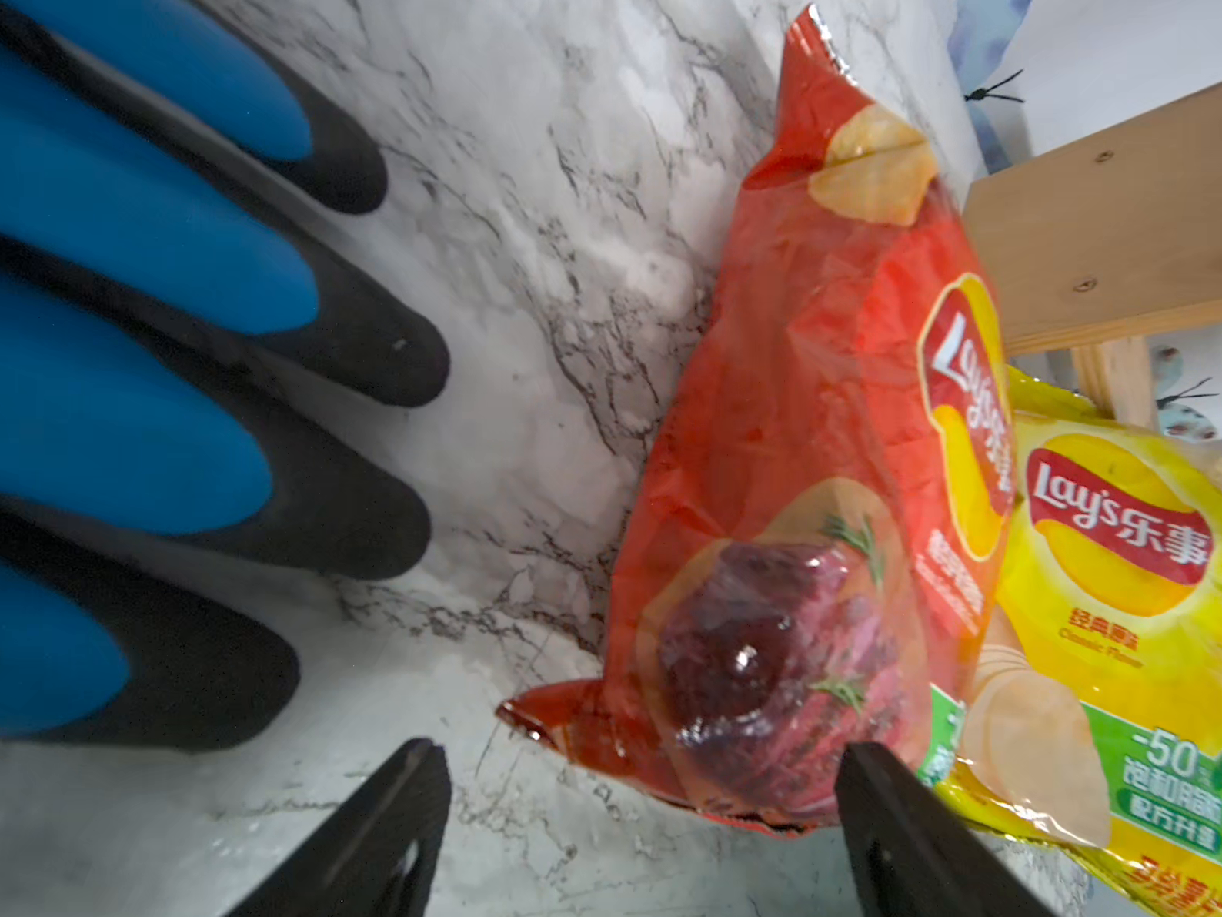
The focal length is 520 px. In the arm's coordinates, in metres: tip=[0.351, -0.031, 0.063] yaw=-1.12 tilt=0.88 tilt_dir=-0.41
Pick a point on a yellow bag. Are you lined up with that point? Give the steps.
Yellow bag: pixel (1119, 576)
Where the gripper would land if lowered straight down: (628, 756)
Gap right in the image: about 0.199 m
Gap up in the image: about 0.018 m
Image right, in the arm's axes = (cos(yaw), sin(yaw)) = (cos(-1.12), sin(-1.12)) = (0.436, -0.900)
Image up, in the arm's axes = (-sin(yaw), cos(yaw)) = (0.900, 0.436)
Move = gap right * image right + gap up * image up = 0.199 * (0.436, -0.900) + 0.018 * (0.900, 0.436) = (0.103, -0.171) m
Goal = tip + move = (0.351, -0.031) + (0.103, -0.171) = (0.454, -0.202) m
Length of the move = sqrt(0.103^2 + (-0.171)^2) = 0.200 m
Lined up (within 0.02 m)? 0.200 >= 0.02, so no
